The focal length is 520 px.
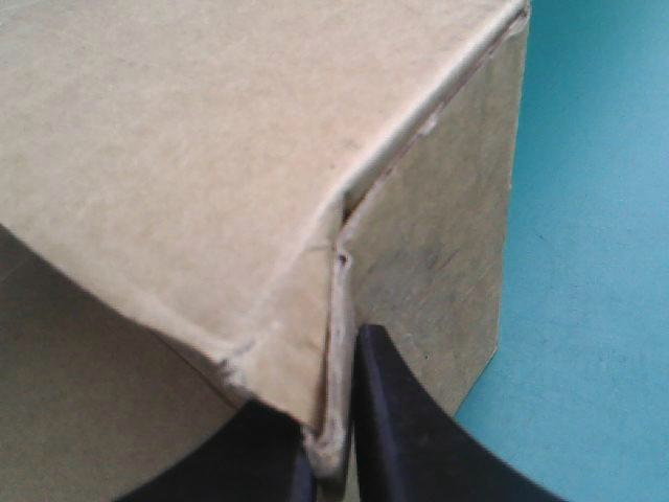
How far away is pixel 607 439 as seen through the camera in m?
0.212

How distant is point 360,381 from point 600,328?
183 mm

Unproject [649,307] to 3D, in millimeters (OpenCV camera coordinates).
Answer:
(144, 37, 238)

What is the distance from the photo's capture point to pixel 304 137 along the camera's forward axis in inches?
4.01

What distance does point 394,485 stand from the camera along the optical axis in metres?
0.062

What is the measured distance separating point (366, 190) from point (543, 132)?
242 millimetres

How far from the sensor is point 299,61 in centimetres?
11.5

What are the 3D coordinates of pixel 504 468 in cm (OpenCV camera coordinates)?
(2.2, 3.2, 6.8)

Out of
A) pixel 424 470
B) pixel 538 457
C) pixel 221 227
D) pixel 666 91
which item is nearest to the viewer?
pixel 424 470

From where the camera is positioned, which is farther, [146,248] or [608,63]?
[608,63]

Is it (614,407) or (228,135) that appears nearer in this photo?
(228,135)

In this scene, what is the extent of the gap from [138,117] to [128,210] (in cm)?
2.5

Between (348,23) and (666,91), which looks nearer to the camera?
(348,23)

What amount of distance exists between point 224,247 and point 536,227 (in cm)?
22.3

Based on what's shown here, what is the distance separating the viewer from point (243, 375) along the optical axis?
7.5 cm

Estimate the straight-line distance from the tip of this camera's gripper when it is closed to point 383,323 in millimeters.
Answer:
16

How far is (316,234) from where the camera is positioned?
0.091 metres

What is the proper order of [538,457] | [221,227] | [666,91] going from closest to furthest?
[221,227]
[538,457]
[666,91]

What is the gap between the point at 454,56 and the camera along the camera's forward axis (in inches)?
4.38

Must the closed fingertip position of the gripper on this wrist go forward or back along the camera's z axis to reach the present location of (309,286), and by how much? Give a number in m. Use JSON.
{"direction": "back", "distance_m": 0.033}

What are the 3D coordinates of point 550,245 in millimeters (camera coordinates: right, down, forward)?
(111, 9, 266)

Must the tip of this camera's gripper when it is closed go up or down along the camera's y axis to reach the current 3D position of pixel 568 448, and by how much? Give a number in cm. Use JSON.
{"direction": "down", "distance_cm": 5.9}

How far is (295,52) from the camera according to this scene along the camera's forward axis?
11.7cm

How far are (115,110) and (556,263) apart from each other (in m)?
0.220

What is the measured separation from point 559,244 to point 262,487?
9.43 inches

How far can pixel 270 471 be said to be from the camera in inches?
2.57

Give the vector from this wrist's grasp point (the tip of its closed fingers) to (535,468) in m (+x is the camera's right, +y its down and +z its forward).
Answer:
(0.081, 0.066, 0.090)
